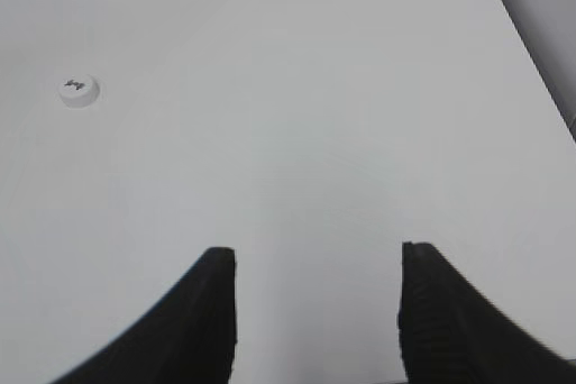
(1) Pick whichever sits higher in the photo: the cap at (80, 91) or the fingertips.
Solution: The cap at (80, 91).
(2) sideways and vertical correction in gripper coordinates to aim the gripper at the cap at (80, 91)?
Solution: 7.3 inches left and 2.1 inches down.
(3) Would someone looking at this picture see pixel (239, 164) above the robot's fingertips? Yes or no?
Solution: Yes.
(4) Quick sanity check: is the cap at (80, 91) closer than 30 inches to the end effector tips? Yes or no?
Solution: Yes.
